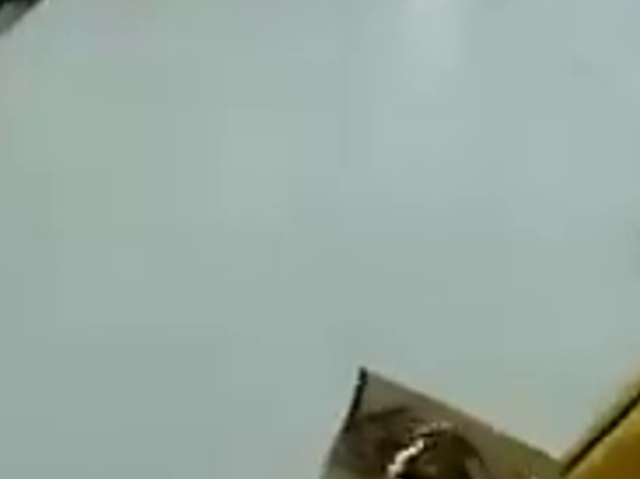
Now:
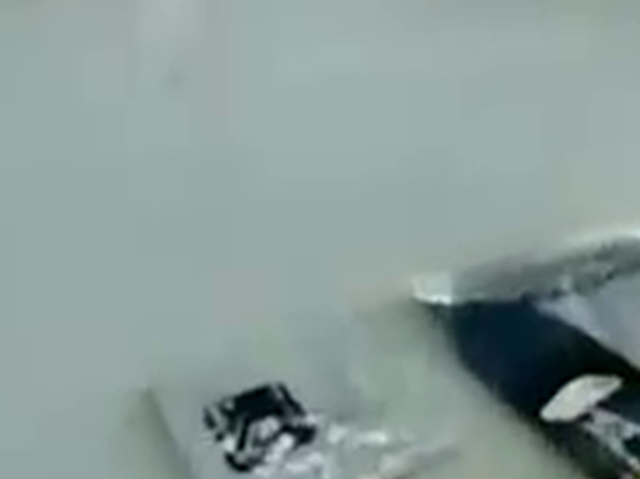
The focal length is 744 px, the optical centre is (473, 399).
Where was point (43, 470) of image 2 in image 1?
[592, 246]
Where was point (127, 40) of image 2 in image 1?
[507, 25]
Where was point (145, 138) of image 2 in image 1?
[569, 93]
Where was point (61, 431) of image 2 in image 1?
[596, 231]
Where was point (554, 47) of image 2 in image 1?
out of view
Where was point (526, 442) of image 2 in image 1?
out of view
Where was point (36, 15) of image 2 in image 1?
out of view
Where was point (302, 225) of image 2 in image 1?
out of view
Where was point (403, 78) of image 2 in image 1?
out of view
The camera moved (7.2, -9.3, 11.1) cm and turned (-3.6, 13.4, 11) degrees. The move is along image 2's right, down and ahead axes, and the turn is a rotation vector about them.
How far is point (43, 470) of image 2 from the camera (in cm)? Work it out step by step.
In image 1: (592, 246)
Lens distortion: too large to triangulate
Estimated depth ≈ 15.8 cm
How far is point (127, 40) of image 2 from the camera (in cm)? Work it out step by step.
In image 1: (507, 25)
Lens distortion: too large to triangulate
Estimated depth ≈ 42.7 cm
